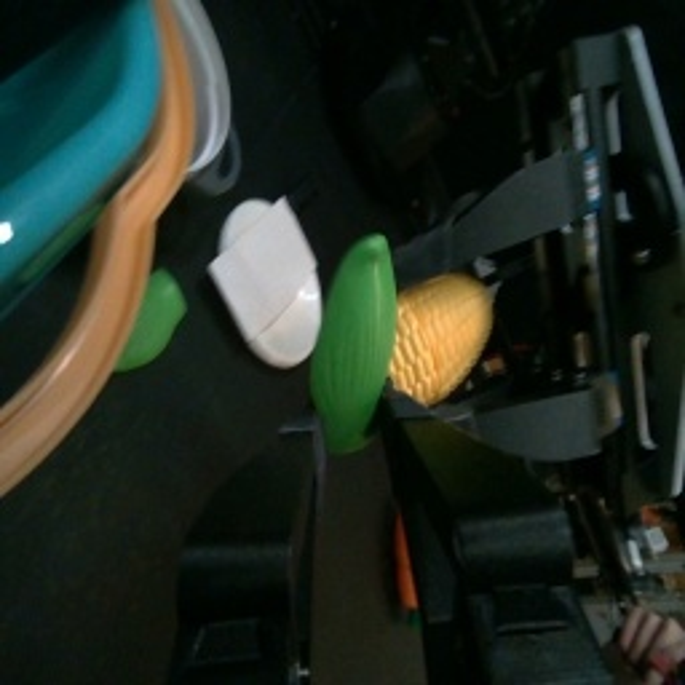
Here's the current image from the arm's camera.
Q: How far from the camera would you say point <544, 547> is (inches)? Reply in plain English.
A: It's 2.8 inches away.
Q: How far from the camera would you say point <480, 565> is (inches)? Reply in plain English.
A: It's 2.8 inches away.
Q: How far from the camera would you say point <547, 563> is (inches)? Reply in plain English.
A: It's 2.8 inches away.
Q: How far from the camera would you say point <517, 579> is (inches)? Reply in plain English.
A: It's 2.8 inches away.
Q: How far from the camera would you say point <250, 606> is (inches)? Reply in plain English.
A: It's 2.7 inches away.
